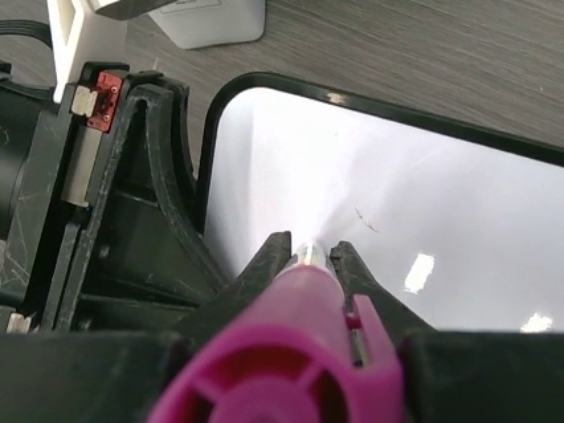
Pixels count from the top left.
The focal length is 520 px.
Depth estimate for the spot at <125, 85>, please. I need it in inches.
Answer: Maybe 7.0in.
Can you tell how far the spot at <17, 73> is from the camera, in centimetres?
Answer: Roughly 46.2cm.
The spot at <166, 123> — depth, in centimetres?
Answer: The depth is 18.2cm.
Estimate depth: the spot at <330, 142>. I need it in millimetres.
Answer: 181mm from the camera.
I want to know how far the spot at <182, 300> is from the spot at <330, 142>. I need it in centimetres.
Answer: approx 8.0cm
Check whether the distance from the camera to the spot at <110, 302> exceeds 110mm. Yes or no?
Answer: yes
